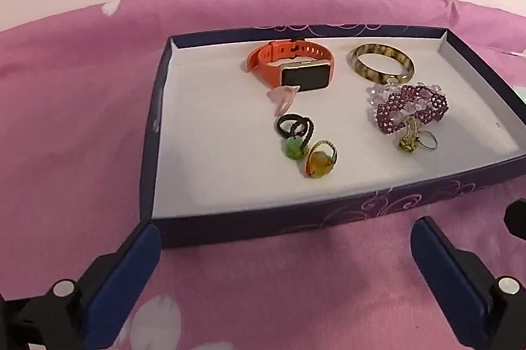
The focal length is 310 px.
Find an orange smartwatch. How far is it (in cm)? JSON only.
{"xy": [311, 75], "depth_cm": 24.4}
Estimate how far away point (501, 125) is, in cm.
24.1
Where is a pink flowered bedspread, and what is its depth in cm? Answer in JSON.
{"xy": [314, 345], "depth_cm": 12.0}
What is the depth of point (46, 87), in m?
0.26
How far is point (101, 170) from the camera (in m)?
0.19
